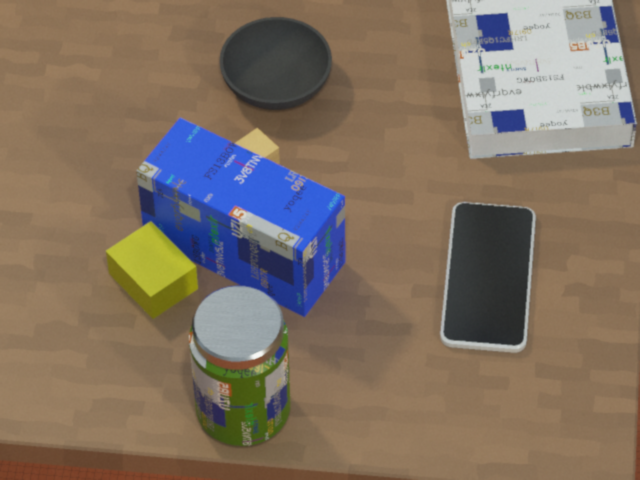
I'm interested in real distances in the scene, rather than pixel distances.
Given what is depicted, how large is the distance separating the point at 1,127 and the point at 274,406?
0.394 meters

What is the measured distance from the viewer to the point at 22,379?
6.553ft

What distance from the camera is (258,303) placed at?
6.201 feet

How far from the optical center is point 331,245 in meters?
2.011

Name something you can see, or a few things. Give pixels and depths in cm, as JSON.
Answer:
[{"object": "phone", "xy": [488, 277], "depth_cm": 204.1}, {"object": "bowl", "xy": [275, 62], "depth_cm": 218.3}]

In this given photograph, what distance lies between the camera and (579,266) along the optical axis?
6.747 feet

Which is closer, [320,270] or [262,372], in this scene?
[262,372]

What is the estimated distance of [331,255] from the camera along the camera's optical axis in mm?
2022

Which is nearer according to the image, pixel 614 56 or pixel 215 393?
pixel 215 393

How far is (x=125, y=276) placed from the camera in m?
2.027

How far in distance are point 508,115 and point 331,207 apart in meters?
0.211

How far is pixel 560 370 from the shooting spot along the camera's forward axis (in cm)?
199.7

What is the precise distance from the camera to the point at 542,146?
2.121 metres

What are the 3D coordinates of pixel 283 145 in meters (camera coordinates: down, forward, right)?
(-0.080, 2.134, -0.031)

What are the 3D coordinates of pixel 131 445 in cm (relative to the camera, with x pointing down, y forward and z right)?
(15.9, 196.0, -14.6)

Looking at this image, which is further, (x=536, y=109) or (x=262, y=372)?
(x=536, y=109)

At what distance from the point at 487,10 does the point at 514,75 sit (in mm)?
76

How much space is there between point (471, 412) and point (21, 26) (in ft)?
1.815
